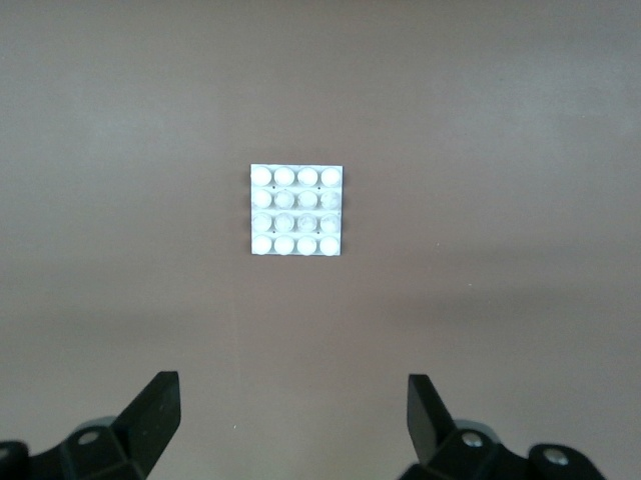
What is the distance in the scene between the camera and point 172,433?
0.206m

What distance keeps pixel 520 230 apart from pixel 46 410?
773mm

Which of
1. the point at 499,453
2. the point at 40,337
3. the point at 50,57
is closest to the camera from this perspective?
the point at 499,453

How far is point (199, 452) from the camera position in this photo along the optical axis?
61.5 cm

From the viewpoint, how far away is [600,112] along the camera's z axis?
21.10 inches

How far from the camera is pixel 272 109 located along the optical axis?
0.532m

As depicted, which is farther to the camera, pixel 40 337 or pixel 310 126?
pixel 40 337

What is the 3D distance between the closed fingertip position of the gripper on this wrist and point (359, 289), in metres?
0.417

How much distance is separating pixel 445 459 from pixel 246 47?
54.3cm

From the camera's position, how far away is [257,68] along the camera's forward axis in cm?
52.3

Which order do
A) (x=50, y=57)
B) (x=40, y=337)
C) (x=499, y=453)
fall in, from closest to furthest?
(x=499, y=453) → (x=50, y=57) → (x=40, y=337)

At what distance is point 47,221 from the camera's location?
0.552m

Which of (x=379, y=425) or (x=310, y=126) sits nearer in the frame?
(x=310, y=126)

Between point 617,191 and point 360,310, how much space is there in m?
0.411

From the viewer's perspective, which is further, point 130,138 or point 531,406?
point 531,406

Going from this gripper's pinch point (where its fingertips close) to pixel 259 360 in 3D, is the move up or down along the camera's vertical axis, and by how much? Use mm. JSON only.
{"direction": "down", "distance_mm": 122}

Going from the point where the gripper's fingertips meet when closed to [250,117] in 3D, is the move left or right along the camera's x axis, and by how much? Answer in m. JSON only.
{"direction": "left", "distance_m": 0.089}

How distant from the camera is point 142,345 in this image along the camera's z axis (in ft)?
1.918

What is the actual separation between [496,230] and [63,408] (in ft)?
2.346

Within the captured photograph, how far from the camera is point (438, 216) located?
55.9 centimetres

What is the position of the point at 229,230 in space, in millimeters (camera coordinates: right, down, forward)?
(-134, -16, 559)

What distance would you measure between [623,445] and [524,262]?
35.6cm

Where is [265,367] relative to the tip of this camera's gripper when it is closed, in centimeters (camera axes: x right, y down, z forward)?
(-7.7, 13.4, 42.9)

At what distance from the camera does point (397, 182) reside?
55.1 cm

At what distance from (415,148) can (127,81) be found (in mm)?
405

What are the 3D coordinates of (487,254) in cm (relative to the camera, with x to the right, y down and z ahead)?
(24.2, 1.9, 56.9)

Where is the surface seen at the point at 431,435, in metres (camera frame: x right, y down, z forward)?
(0.033, 0.059, 0.116)
